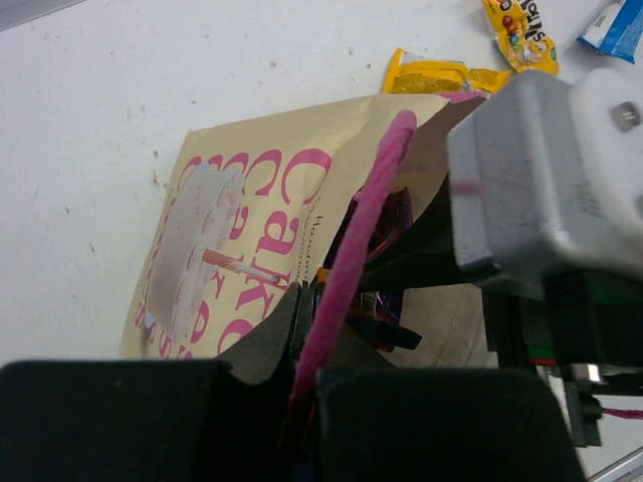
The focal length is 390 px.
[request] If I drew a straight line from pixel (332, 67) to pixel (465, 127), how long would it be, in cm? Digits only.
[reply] 40
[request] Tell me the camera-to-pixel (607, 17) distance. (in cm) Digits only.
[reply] 44
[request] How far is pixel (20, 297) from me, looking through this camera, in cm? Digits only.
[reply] 39
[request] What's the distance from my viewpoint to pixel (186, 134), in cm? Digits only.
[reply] 42
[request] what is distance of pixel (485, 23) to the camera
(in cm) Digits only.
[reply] 46
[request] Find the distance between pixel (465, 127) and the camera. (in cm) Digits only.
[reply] 8
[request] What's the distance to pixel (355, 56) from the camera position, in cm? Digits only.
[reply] 44
